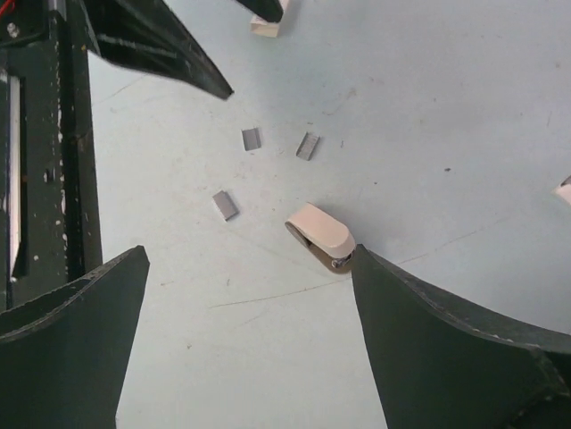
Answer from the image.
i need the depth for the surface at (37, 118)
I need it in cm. About 39.2 centimeters
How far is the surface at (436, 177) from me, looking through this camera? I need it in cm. About 35.3 centimeters
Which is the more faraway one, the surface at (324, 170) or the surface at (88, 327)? The surface at (324, 170)
